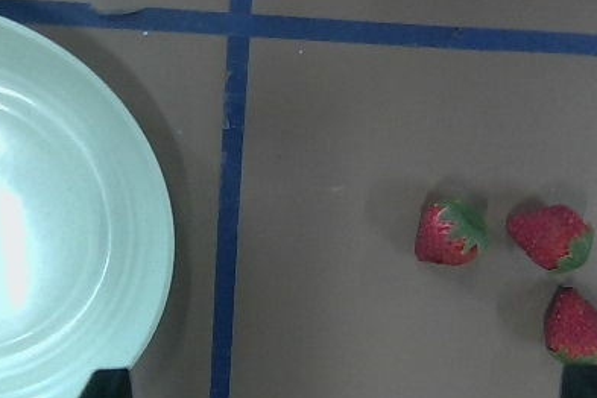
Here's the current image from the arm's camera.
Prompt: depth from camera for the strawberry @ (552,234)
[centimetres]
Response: Approximately 33.3 centimetres

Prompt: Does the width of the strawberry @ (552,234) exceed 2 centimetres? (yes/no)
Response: Yes

